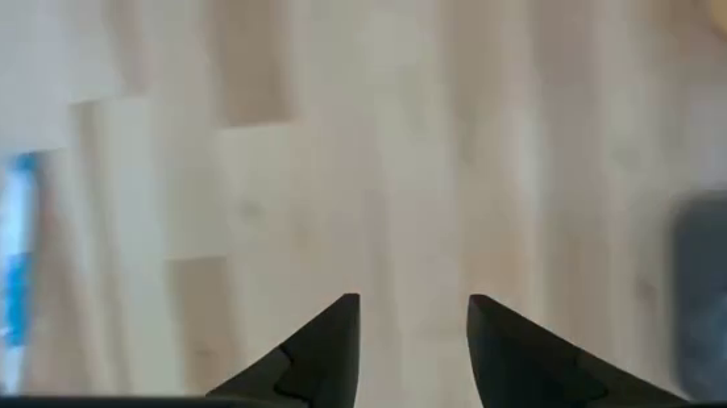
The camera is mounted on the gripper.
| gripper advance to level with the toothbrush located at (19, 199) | 15.1 cm |
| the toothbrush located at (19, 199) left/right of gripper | left |
